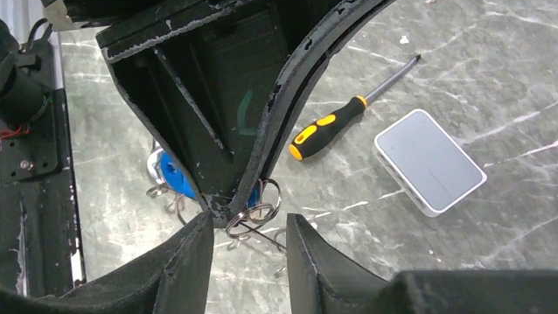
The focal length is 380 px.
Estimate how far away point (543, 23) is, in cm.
45.9
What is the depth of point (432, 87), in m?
0.45
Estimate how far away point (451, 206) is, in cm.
40.0
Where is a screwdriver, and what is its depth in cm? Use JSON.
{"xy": [318, 134], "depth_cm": 41.1}
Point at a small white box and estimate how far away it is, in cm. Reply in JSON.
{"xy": [428, 164], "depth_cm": 39.4}
